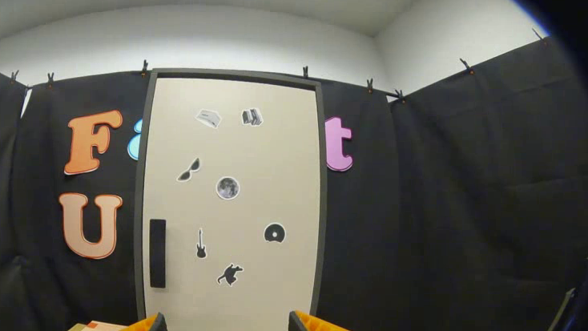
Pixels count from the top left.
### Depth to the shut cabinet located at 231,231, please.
35.8 centimetres

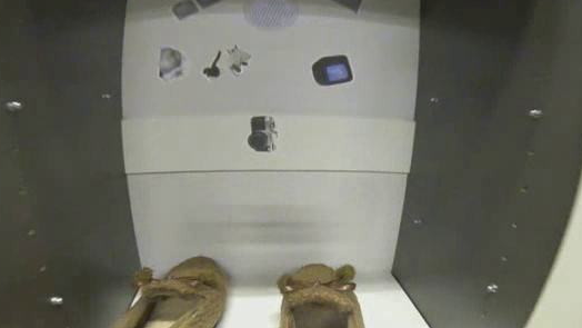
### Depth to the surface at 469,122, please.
30.7 centimetres

